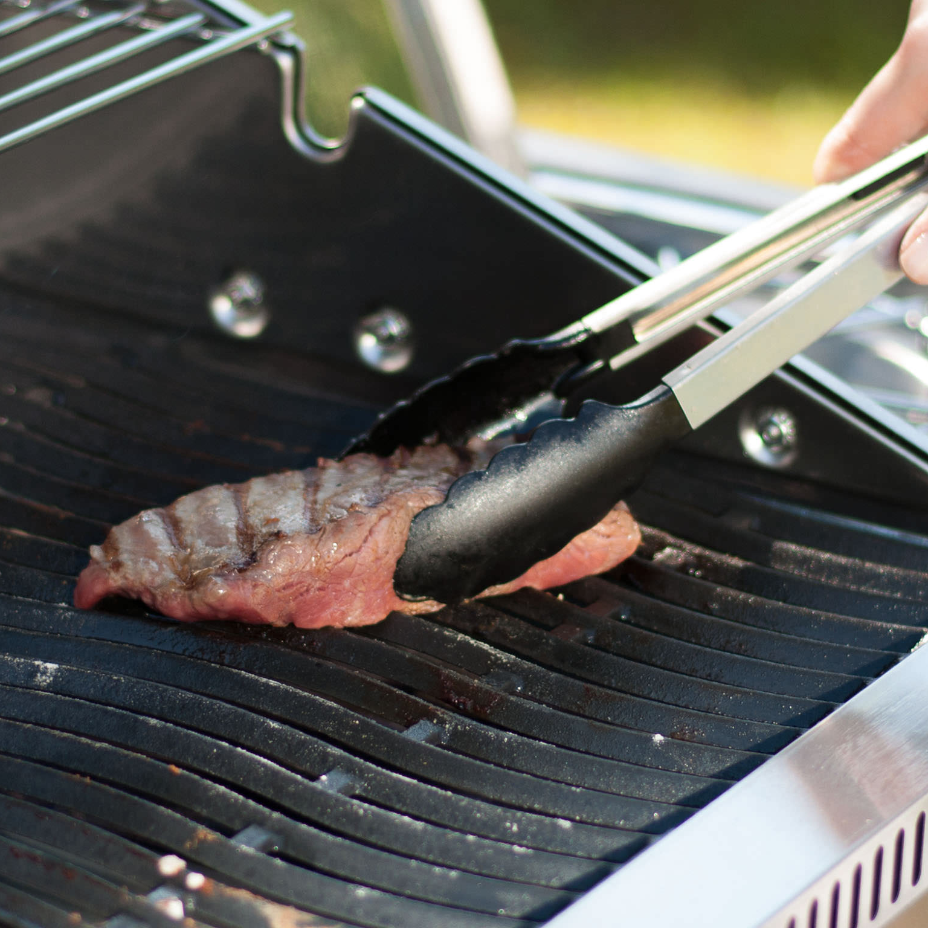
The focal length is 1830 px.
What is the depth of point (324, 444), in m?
0.69
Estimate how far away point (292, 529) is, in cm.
60.3
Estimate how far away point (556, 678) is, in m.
0.58
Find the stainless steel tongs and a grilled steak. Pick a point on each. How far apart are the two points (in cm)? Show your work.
Stainless steel tongs: at (621, 336), depth ≈ 61.5 cm
Grilled steak: at (312, 545), depth ≈ 59.1 cm
Difference across the image ≈ 12.3 cm
Depth difference = 61.5 - 59.1 = 2.4 cm
Straight-line distance = √(difference across the image² + depth difference²) = √(12.3² + 2.4²) = 12.5 cm
